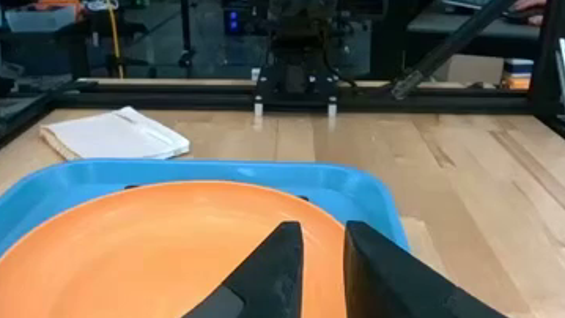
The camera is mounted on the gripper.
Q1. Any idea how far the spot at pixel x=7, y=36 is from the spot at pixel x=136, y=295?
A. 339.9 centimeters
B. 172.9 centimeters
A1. B

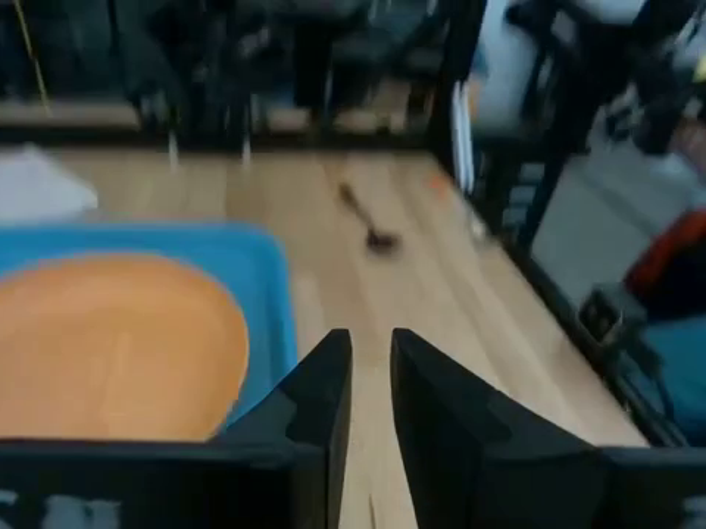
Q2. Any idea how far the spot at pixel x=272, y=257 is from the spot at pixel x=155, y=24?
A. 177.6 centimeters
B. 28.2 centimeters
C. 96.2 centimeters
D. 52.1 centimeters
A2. B

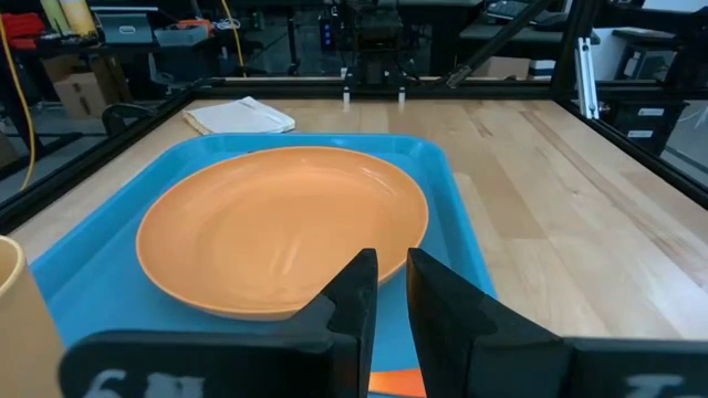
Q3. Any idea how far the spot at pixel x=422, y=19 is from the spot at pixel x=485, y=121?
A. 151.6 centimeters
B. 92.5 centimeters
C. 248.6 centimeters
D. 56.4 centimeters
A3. D

